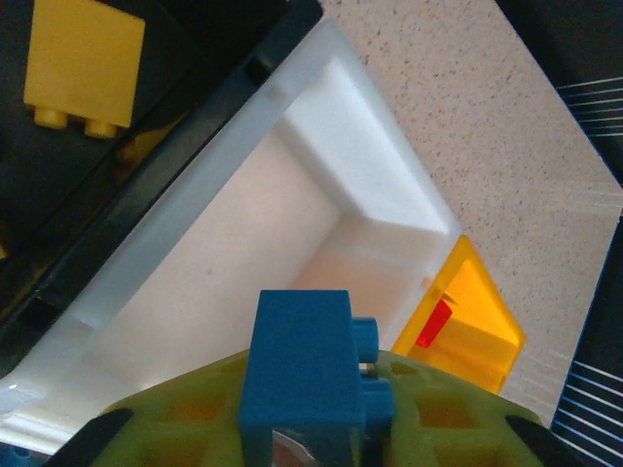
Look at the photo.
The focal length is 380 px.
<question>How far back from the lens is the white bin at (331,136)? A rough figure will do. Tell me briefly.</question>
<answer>It's roughly 172 mm from the lens.</answer>
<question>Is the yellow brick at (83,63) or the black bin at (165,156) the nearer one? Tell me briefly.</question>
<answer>The black bin, it seems.</answer>
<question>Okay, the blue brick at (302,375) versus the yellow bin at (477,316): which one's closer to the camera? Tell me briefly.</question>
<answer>The blue brick is in front.</answer>
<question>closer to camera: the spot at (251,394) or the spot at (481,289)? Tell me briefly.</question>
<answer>Looks like the spot at (251,394).</answer>
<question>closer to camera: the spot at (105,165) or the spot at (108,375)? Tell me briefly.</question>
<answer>The nearer one is the spot at (105,165).</answer>
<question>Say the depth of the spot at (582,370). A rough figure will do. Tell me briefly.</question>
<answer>It's 545 mm away.</answer>
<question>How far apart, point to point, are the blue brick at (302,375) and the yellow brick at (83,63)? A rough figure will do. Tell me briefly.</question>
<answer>That's roughly 125 mm.</answer>
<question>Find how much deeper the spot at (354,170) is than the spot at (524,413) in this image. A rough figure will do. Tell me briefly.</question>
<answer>By about 123 mm.</answer>
